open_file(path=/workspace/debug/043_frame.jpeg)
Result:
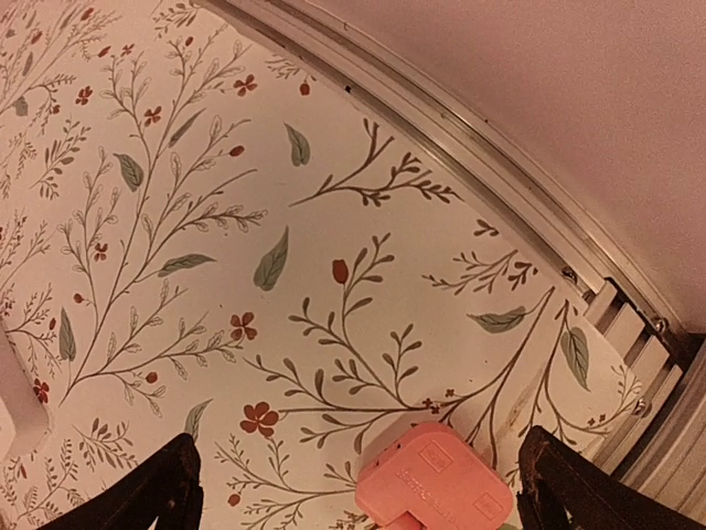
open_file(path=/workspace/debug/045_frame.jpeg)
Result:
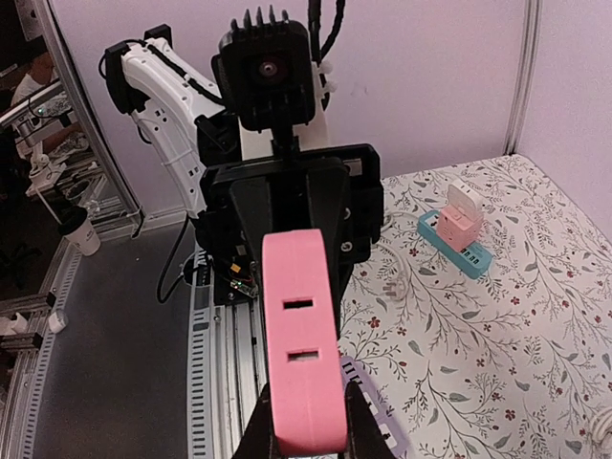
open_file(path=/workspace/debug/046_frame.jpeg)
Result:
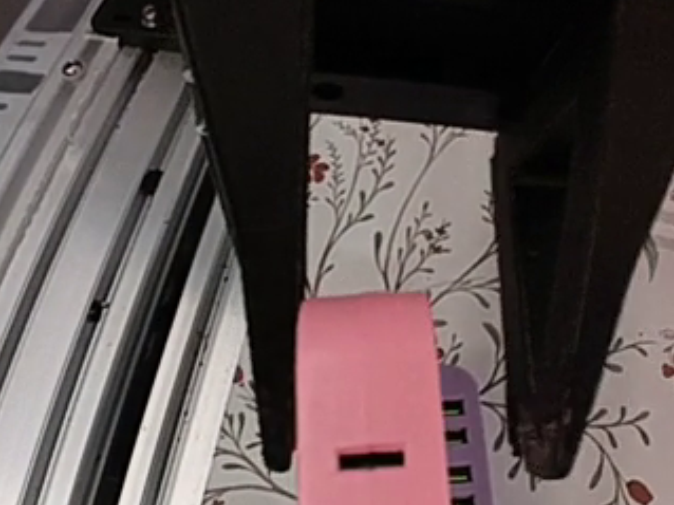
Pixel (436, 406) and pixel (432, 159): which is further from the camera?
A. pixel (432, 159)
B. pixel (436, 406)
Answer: A
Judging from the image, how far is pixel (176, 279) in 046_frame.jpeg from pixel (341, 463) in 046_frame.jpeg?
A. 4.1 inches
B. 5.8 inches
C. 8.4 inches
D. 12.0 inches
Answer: C
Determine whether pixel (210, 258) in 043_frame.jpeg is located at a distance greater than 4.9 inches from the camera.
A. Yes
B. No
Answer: A
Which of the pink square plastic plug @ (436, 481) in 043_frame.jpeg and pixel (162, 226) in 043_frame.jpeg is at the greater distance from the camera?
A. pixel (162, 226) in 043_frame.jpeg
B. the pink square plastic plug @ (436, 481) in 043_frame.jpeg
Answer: A
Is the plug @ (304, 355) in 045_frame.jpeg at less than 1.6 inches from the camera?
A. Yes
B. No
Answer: B
